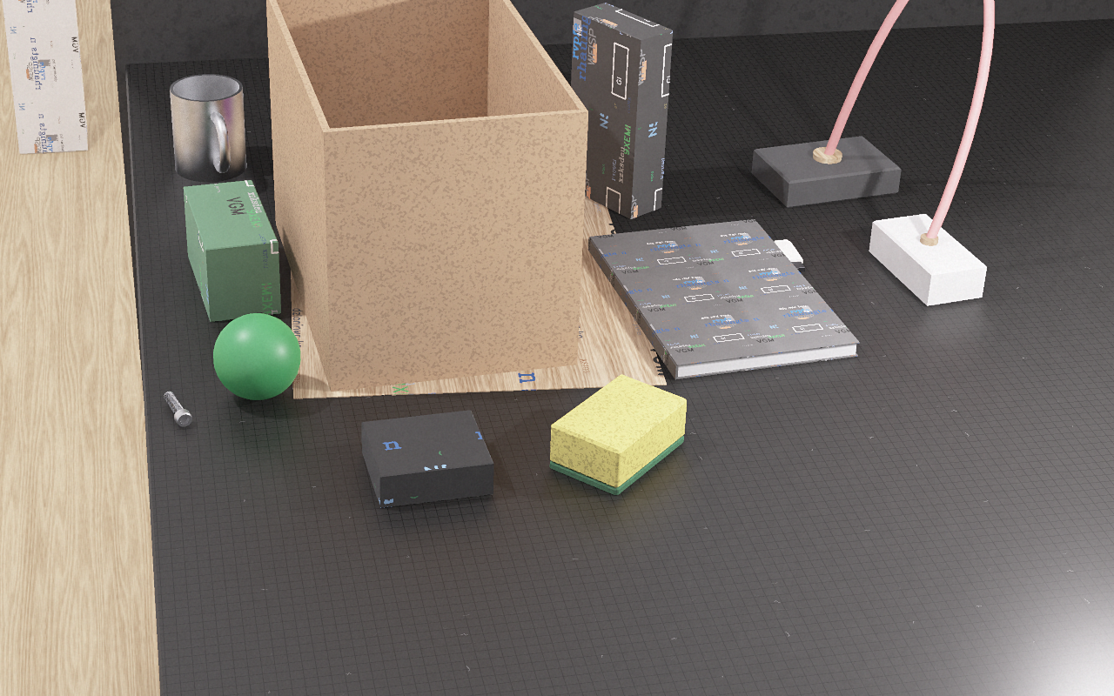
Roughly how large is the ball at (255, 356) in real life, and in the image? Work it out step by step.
Physical size ≈ 6.5 cm
Edge pixels: (213, 356), (300, 356)
Size in the image = 300 − 213 = 87 px
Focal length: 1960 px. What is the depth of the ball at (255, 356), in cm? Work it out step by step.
Depth = focal length × physical size ÷ size in the image = 1960 × 6.5 ÷ 87 = 146.4 cm
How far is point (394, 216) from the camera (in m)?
1.471
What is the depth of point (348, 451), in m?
1.460
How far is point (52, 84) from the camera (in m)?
3.783
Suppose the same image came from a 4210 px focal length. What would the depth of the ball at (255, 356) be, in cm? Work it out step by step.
Depth = focal length × physical size ÷ size in the image = 4210 × 6.5 ÷ 87 = 314.5 cm
